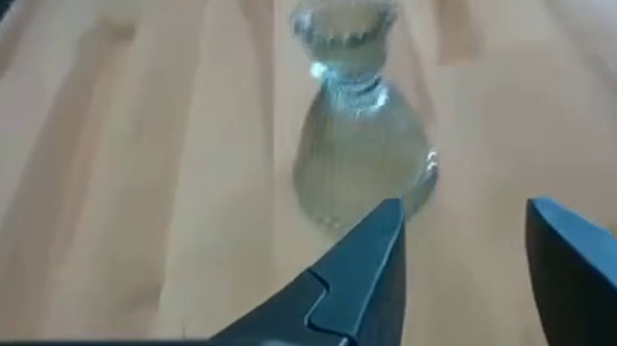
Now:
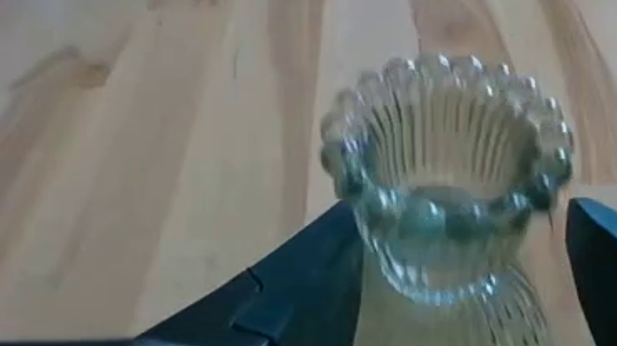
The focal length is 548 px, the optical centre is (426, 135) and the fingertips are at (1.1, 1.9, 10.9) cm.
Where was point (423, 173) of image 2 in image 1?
[336, 26]
